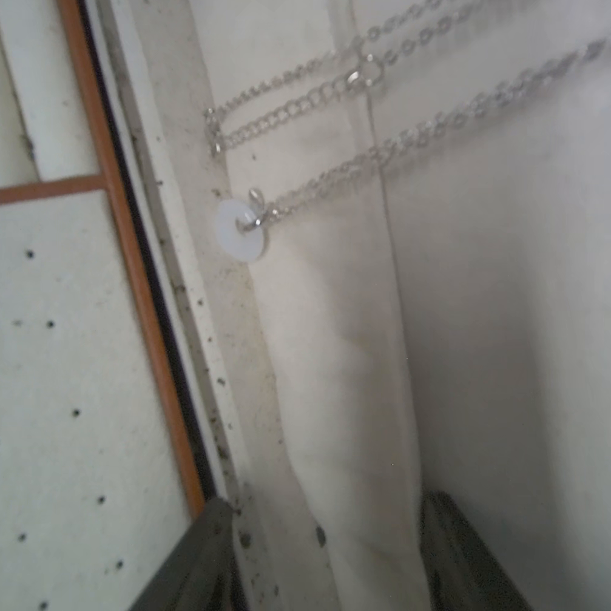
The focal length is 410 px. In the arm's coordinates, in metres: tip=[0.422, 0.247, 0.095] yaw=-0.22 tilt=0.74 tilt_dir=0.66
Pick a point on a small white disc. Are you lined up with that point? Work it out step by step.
Small white disc: pixel (243, 229)
Spot straight below the gripper: (296, 477)
Gap right in the picture ~ -0.017 m
Gap up in the picture ~ 0.062 m
Picture right, in the arm's axes = (cos(yaw), sin(yaw)) = (cos(-0.22), sin(-0.22)) = (0.976, -0.218)
Picture up, in the arm's axes = (-sin(yaw), cos(yaw)) = (0.218, 0.976)
Move = gap right * picture right + gap up * picture up = -0.017 * (0.976, -0.218) + 0.062 * (0.218, 0.976) = (-0.003, 0.064) m
New position = tip + move = (0.422, 0.247) + (-0.003, 0.064) = (0.419, 0.311) m
Length of the move = sqrt((-0.003)**2 + 0.064**2) = 0.064 m
Lined up (within 0.02 m)? 0.064 >= 0.02, so no
